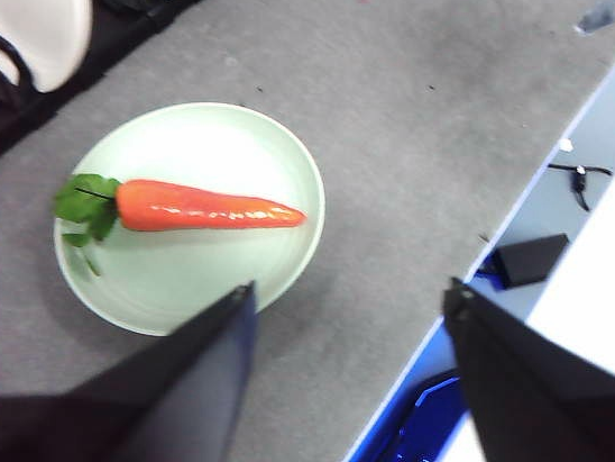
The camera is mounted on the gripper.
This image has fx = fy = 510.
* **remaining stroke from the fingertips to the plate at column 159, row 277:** 226 mm
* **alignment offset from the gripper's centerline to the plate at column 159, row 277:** left by 146 mm, down by 124 mm
